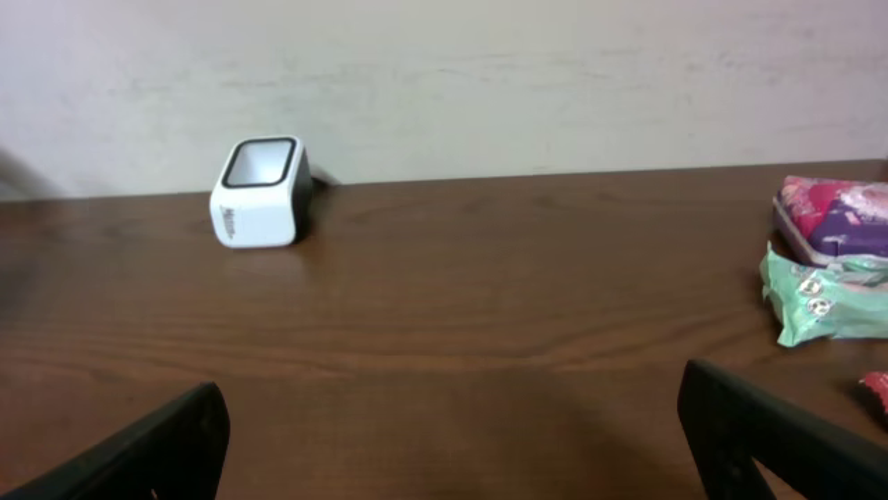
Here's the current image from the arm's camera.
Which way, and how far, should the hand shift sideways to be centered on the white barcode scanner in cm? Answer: left 18.6 centimeters
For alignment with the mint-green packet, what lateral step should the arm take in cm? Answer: right 26.7 centimeters
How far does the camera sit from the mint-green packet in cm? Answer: 30.9 centimeters
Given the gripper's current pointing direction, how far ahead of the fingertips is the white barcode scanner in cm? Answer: 36.6 centimeters
